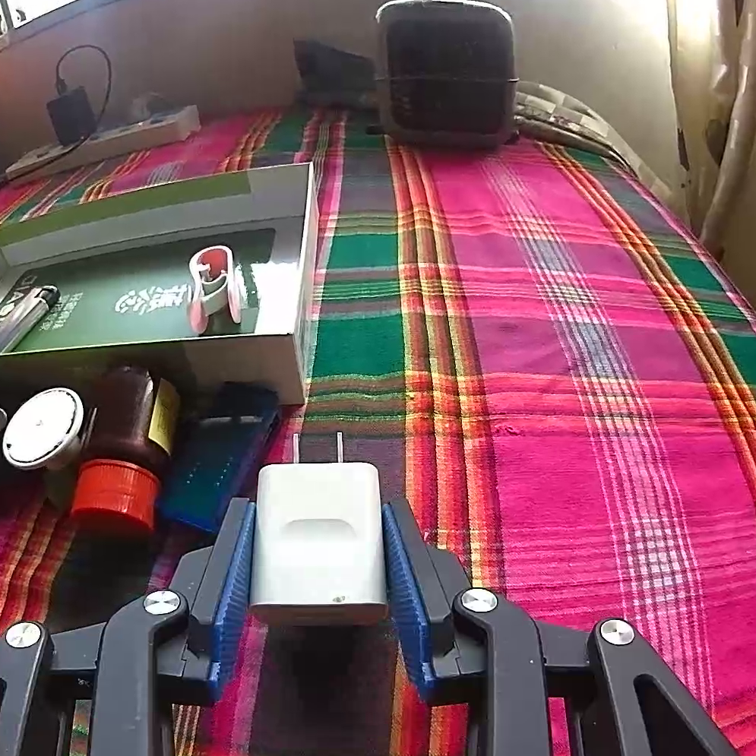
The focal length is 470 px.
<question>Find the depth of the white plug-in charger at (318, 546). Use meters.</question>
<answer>0.109</answer>
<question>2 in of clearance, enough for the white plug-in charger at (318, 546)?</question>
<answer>Yes.</answer>
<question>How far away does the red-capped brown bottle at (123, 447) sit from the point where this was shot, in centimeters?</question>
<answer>13.5</answer>
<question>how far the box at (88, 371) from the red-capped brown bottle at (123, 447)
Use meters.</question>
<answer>0.046</answer>
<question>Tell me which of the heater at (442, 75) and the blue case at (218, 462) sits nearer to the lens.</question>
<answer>blue case</answer>
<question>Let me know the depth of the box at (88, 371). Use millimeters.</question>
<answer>163</answer>
